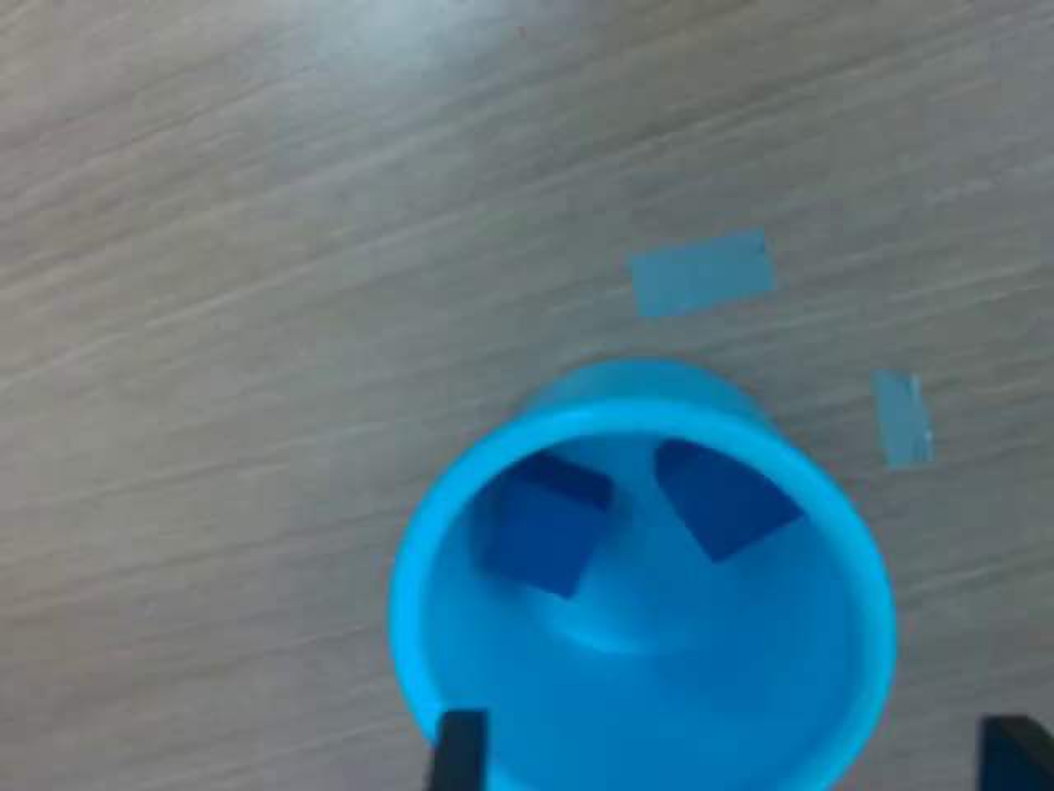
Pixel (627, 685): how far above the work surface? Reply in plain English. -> Its height is 2.4cm.
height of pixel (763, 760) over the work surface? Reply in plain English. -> Its height is 6.3cm.
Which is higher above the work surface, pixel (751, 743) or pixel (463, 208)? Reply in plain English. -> Pixel (751, 743) is higher.
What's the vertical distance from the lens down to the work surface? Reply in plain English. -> The camera is at 25.5cm.
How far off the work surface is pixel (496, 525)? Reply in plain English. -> Its height is 2.6cm.
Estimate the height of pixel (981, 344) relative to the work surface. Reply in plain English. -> It's 0.0cm up.
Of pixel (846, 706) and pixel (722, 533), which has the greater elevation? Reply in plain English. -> Pixel (846, 706) is higher.
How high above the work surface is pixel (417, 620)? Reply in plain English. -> Its height is 7.5cm.
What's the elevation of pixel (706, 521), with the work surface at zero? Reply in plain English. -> Its height is 2.4cm.
